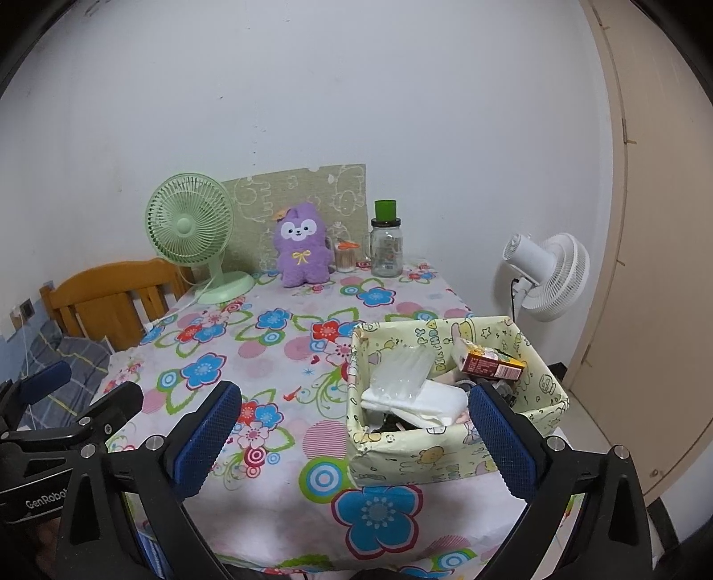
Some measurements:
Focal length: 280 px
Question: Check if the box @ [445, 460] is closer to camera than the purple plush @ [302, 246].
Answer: Yes

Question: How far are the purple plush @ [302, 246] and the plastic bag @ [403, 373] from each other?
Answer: 48.6 centimeters

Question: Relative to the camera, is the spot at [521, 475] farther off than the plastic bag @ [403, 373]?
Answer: No

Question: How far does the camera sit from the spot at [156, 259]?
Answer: 69.1 centimeters

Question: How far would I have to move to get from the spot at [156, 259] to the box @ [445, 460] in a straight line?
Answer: 89.9 centimeters

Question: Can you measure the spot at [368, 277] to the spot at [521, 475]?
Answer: 63.9 centimeters

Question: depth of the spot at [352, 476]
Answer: 22.2 centimeters

